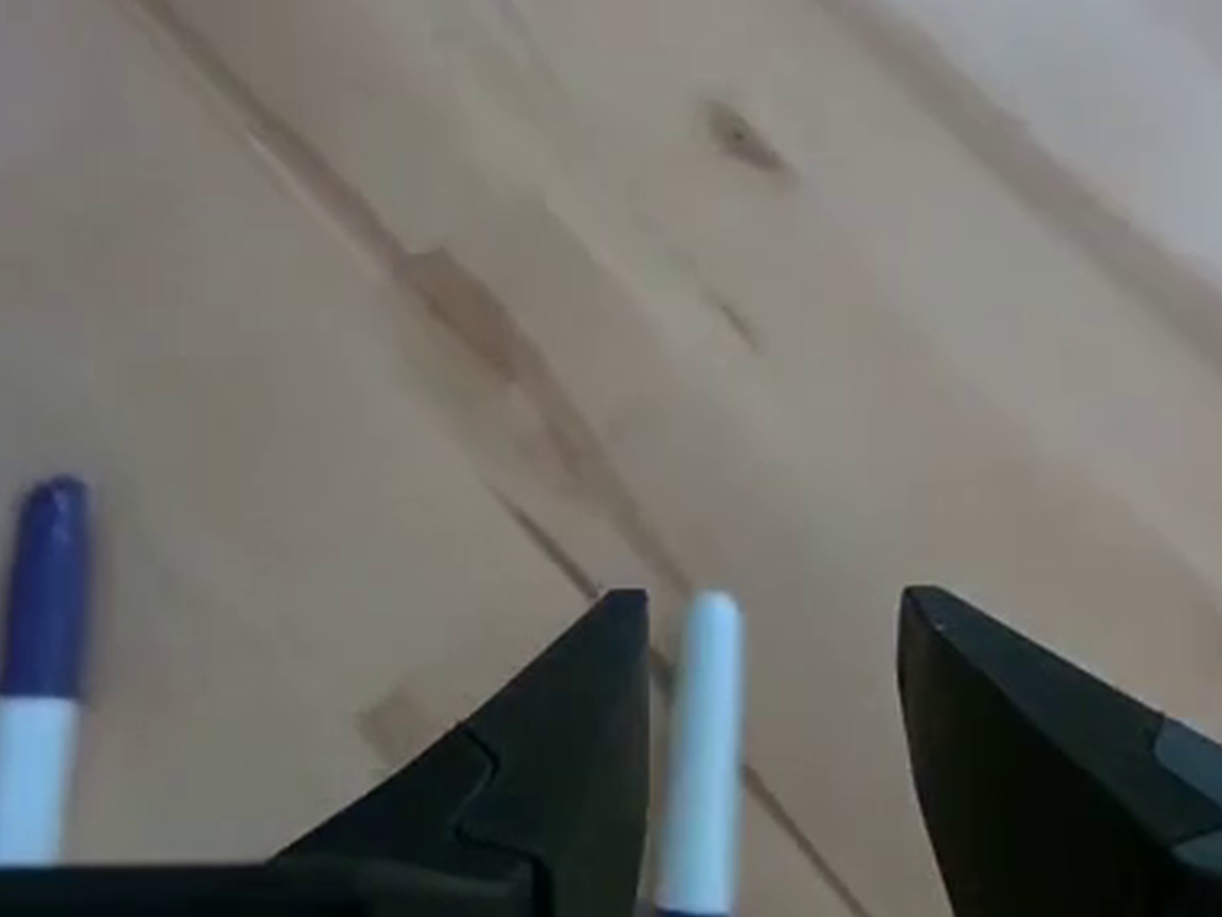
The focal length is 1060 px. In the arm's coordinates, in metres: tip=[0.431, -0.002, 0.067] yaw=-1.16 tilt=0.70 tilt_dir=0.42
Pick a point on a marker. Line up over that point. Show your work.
Marker: at (33, 725)
Spot straight below the gripper: (759, 727)
Error right in the image: about -0.118 m
Error up in the image: about -0.002 m
Image right, in the arm's axes = (cos(yaw), sin(yaw)) = (cos(-1.16), sin(-1.16)) = (0.399, -0.917)
Image up, in the arm's axes = (-sin(yaw), cos(yaw)) = (0.917, 0.399)
Move = error right * image right + error up * image up = -0.118 * (0.399, -0.917) + (-0.002) * (0.917, 0.399) = (-0.049, 0.107) m
Target = tip + move = (0.431, -0.002) + (-0.049, 0.107) = (0.382, 0.105) m
Length of the move = sqrt((-0.049)^2 + 0.107^2) = 0.118 m
Already lined up (within 0.02 m)? 0.118 >= 0.02, so no
